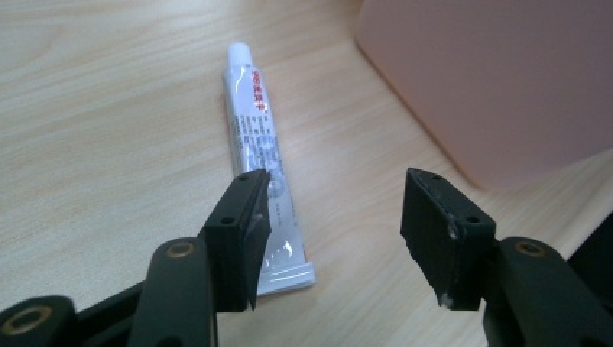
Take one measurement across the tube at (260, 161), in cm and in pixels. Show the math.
Actual span ≈ 13.1 cm
Edges: (236, 42), (288, 290)
Span in the image = √((288 − 236)² + (290 − 42)²) = 253 px
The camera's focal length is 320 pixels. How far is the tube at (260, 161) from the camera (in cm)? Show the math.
Distance from the camera = focal length × actual span ÷ span in the image = 320 × 13.1 ÷ 253 = 16.6 cm
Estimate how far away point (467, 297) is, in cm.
7.4
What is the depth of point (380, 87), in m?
0.209
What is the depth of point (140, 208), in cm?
14.0
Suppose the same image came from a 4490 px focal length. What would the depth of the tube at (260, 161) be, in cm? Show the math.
Distance from the camera = focal length × actual span ÷ span in the image = 4490 × 13.1 ÷ 253 = 232.5 cm
